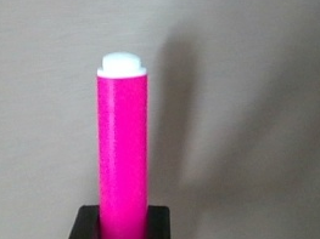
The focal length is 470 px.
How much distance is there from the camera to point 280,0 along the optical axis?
0.556 ft

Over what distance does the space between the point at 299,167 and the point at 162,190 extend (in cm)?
5.3

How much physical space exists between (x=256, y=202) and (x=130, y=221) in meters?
0.060

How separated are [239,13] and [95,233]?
0.301 ft

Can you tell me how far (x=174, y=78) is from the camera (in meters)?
0.181

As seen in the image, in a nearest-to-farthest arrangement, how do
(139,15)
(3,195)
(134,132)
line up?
(134,132) < (139,15) < (3,195)

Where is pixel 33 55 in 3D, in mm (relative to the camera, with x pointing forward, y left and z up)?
(187, 51, 26)

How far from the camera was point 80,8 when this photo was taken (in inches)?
7.11

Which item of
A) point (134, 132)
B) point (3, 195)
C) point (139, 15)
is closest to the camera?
point (134, 132)

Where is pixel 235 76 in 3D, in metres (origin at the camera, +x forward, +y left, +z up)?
(0.178, -0.028, 0.016)

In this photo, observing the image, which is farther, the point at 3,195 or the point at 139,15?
the point at 3,195

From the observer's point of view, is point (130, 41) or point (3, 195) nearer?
point (130, 41)

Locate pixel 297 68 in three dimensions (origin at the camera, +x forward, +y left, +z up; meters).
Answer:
(0.174, -0.051, 0.019)

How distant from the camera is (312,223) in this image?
18.6 centimetres

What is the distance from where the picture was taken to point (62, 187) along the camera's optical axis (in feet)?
0.647

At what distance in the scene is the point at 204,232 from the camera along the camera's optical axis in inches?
7.60

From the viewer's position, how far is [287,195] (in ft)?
0.608

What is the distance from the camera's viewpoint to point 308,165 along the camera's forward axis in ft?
0.596

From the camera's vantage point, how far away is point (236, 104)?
0.591 ft

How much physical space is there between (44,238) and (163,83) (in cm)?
8.3

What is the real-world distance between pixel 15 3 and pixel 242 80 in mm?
95

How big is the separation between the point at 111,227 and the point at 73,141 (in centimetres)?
5.3
